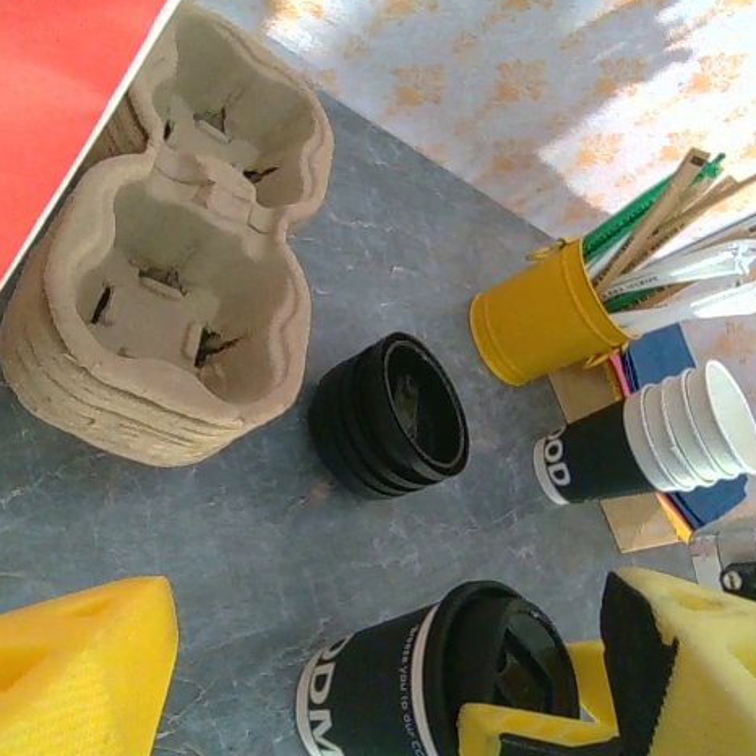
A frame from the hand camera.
**Question:** Report the depth value at the cup at (390,698).
1. 20.2 inches
2. 2.6 inches
3. 5.1 inches
4. 10.2 inches
**Answer:** 4.

**Question:** which way in the cam pic up or down so the jaws face the cup at (390,698)
1. down
2. up
**Answer:** 1.

